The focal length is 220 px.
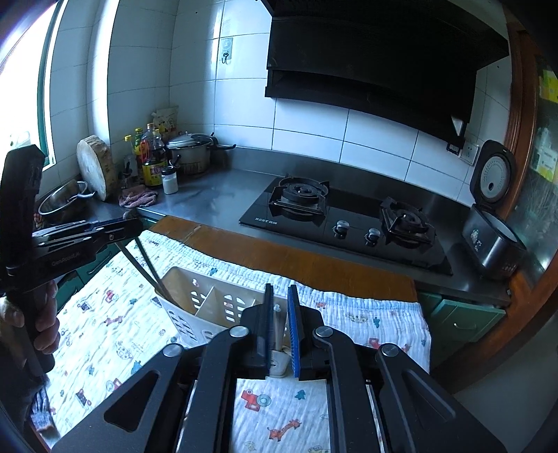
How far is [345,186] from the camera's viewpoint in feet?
3.119

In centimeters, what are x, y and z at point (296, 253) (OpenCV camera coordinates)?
(5.0, 4.3, 56.2)

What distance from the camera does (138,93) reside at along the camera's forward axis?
0.720m

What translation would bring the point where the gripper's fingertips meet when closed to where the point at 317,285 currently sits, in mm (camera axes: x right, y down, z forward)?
(90, 72, 347)

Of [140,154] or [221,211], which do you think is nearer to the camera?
[221,211]

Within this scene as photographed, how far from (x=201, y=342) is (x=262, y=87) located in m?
1.006

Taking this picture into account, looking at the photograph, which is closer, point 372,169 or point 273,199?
point 273,199

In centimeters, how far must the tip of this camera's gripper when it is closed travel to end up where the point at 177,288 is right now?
22.6

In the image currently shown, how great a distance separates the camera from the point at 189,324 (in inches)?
9.76

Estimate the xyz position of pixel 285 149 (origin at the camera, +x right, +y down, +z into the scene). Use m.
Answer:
(0.036, -0.421, 0.967)

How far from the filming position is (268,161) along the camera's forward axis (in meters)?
0.999

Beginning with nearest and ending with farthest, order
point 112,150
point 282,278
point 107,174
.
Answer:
1. point 282,278
2. point 107,174
3. point 112,150

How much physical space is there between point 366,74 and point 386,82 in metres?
0.083

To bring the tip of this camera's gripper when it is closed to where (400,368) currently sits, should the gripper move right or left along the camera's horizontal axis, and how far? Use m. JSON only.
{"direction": "right", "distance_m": 0.039}

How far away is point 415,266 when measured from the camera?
571 mm

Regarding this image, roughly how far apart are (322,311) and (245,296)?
200mm

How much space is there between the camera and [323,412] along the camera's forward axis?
244mm

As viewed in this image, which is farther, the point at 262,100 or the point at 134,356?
the point at 262,100

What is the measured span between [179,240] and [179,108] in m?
0.890

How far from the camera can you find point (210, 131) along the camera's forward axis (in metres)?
1.008

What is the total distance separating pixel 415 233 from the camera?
2.236ft

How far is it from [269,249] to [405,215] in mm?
549

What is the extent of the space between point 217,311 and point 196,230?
14.36 inches

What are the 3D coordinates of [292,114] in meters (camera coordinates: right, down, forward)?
(0.066, -0.560, 0.860)

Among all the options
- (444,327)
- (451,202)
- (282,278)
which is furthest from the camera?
(451,202)

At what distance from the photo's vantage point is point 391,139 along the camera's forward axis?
0.784m

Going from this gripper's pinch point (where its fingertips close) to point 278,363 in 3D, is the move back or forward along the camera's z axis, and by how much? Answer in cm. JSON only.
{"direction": "forward", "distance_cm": 13.4}
